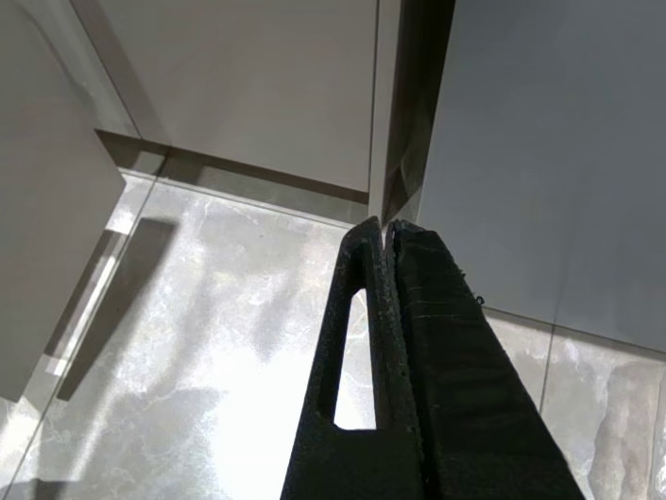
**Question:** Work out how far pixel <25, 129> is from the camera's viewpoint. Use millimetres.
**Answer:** Roughly 597 mm.

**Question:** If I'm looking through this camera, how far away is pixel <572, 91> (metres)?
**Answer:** Roughly 0.426 m.

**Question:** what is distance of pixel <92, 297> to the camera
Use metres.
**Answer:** Roughly 0.836 m.

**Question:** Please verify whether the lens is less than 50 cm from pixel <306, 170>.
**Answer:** No.

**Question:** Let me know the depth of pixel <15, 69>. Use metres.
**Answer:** Roughly 0.566 m.

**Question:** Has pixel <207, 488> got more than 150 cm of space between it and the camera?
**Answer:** No.

